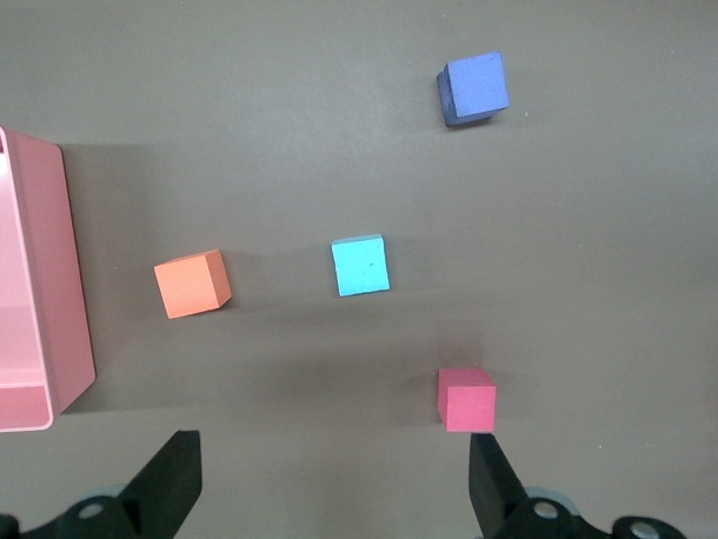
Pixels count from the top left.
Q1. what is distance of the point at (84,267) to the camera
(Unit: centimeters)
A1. 56.9

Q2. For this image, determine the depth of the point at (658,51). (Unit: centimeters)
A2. 54.2

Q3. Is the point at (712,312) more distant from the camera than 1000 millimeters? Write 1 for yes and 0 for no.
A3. 0

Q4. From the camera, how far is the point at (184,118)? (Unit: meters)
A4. 0.543

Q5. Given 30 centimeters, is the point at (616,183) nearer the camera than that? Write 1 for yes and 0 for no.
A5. 0

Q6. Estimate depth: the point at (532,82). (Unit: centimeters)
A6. 54.5

